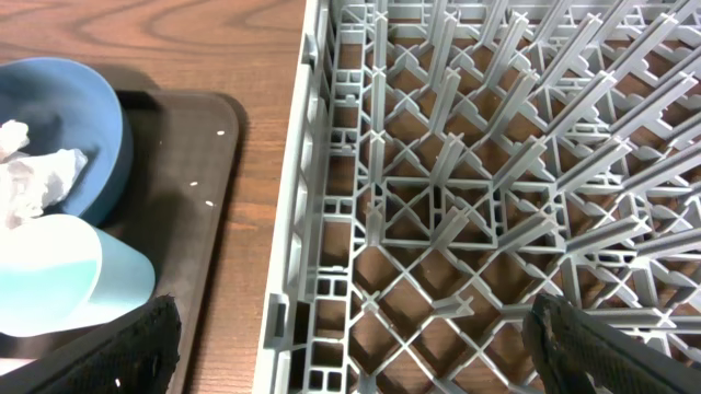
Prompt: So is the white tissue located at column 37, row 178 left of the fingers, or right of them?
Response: Left.

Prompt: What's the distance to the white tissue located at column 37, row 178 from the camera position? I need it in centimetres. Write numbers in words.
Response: Twenty-nine centimetres.

